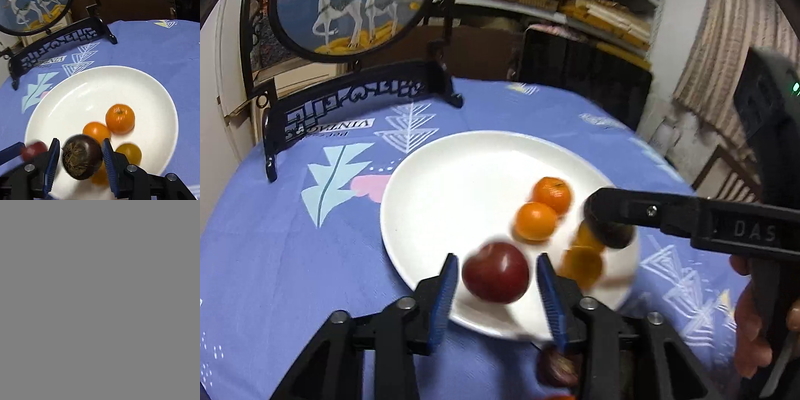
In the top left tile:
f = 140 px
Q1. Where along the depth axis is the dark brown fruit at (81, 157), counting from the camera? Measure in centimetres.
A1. roughly 10.2 cm

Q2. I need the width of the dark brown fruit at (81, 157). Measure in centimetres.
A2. roughly 3.3 cm

